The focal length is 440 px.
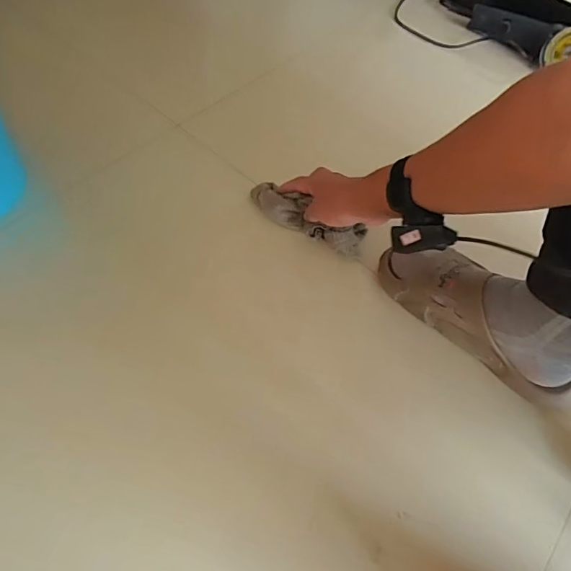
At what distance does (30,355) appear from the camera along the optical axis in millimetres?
626

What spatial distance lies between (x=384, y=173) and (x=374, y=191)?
0.02m

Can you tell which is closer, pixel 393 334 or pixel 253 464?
pixel 253 464

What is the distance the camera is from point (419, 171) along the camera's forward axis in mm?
463

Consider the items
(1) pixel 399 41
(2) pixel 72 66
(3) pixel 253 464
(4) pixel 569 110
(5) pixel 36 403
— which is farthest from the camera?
(1) pixel 399 41

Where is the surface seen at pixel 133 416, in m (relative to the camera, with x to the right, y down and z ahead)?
(-0.199, 0.172, 0.578)

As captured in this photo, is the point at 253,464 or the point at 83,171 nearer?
the point at 253,464

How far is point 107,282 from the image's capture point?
2.122ft

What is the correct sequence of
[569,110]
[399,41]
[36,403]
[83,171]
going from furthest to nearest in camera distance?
[399,41] → [83,171] → [36,403] → [569,110]

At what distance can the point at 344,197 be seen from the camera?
22.30 inches

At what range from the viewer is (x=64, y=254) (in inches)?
25.61

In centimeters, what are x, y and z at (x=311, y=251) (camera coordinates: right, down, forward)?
(4.0, -5.1, 67.4)

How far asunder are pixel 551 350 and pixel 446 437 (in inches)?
6.49

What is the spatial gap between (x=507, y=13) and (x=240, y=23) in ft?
2.10

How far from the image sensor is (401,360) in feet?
2.03

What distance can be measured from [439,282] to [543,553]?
1.073 ft

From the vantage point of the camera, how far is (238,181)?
2.362 feet

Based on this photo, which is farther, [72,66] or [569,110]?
[72,66]

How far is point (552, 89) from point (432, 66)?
75.6cm

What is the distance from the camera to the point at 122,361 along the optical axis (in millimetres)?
615

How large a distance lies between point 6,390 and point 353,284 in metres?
0.51

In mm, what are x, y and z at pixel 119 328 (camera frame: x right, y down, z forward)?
(-239, 62, 632)

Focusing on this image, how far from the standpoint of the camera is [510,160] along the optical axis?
1.201 feet
